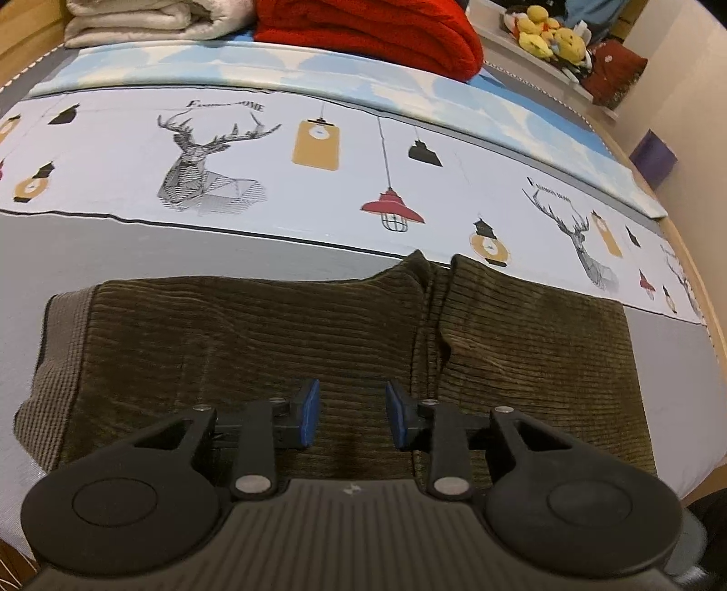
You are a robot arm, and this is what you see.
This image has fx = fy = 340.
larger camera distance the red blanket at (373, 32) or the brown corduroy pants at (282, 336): the red blanket
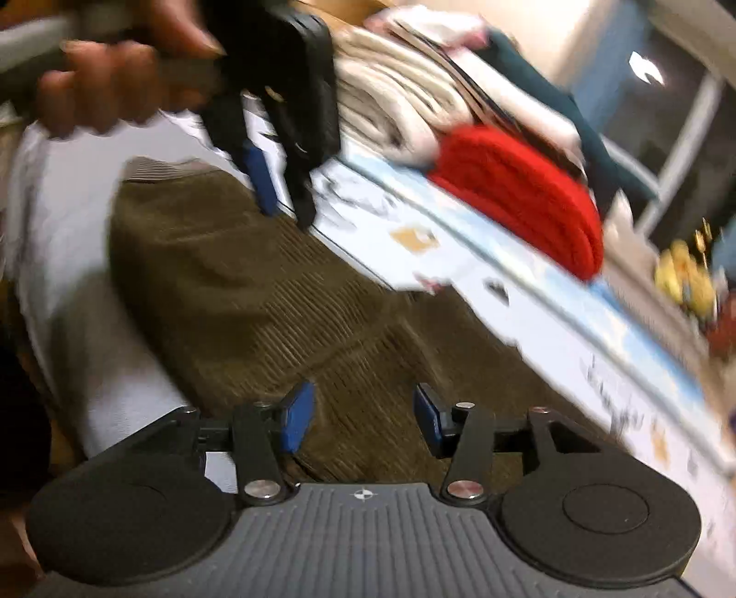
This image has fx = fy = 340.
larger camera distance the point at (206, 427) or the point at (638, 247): the point at (638, 247)
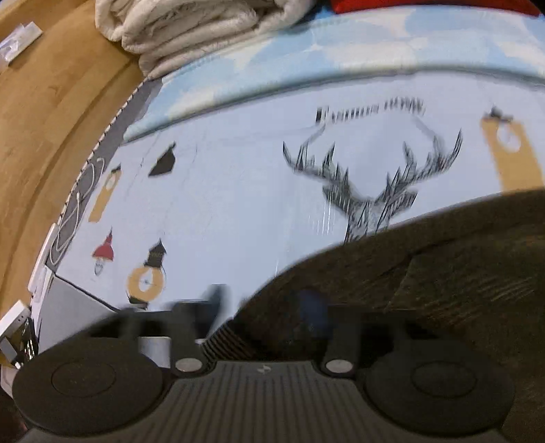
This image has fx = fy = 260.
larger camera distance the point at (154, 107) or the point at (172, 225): the point at (154, 107)
